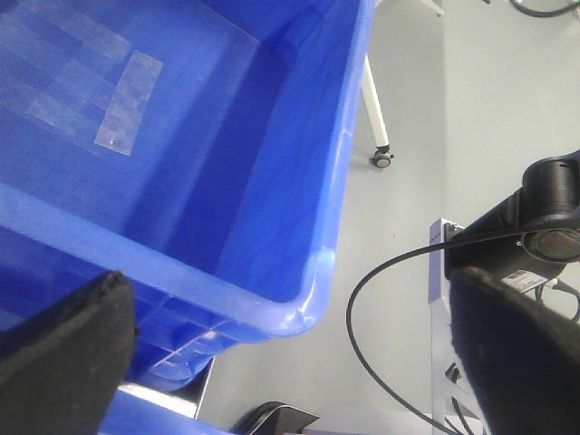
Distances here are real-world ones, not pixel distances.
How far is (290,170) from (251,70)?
23.2 cm

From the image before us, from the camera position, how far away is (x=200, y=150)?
428 millimetres

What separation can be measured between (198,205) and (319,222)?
0.189 metres

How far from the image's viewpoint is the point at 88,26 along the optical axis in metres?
0.431

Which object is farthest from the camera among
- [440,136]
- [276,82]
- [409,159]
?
[440,136]

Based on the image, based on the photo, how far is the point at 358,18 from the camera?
1.195 ft

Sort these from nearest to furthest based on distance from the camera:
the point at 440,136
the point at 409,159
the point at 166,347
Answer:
the point at 166,347 < the point at 409,159 < the point at 440,136

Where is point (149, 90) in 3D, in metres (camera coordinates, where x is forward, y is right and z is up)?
(0.434, -0.137, 0.104)

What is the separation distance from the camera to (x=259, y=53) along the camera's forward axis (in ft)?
1.770

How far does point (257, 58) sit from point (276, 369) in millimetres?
667

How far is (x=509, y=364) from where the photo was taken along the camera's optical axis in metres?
0.078

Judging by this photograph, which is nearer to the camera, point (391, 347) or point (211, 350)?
point (211, 350)

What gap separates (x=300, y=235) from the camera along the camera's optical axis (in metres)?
0.246

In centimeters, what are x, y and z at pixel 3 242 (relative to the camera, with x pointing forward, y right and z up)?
(16.9, -10.8, -1.7)

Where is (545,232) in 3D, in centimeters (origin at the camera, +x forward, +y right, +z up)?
(41.3, 23.4, -3.2)

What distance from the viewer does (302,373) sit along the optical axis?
0.951 metres

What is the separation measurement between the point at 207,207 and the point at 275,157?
0.076 metres

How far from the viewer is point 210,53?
50.0 centimetres

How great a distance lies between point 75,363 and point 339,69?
0.302 metres

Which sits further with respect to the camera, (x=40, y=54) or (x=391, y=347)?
(x=391, y=347)

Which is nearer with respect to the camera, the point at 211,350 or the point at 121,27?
the point at 211,350

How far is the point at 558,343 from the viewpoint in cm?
6.7

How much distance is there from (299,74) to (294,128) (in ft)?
0.399
